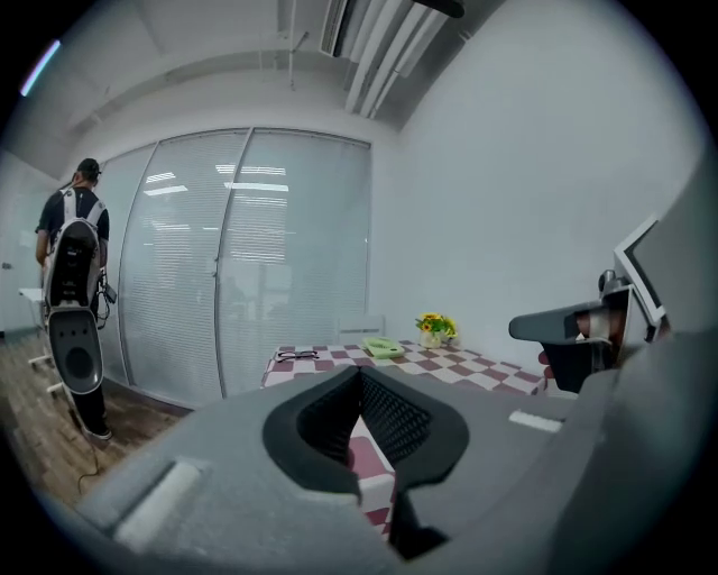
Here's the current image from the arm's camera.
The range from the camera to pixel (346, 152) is 48.9in.
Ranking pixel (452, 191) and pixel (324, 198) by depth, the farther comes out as pixel (324, 198).
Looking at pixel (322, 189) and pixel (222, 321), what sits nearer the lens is pixel (222, 321).
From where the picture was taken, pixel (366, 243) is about 49.7in away.
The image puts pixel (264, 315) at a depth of 41.5in.
